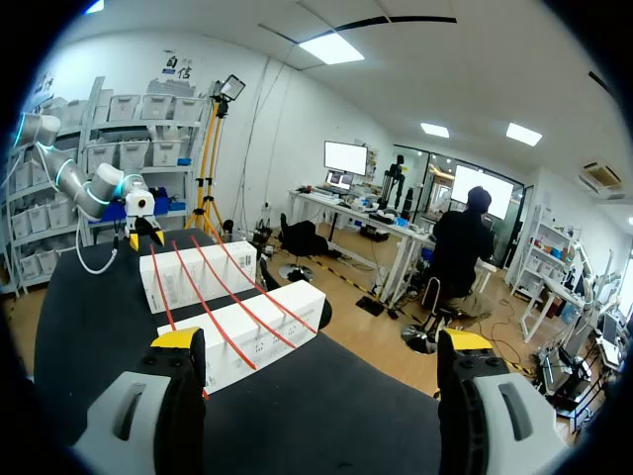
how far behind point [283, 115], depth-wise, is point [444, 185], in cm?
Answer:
That's about 201cm.
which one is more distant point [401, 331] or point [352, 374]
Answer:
The more distant is point [401, 331].
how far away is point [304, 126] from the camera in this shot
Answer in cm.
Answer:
Close to 297cm.
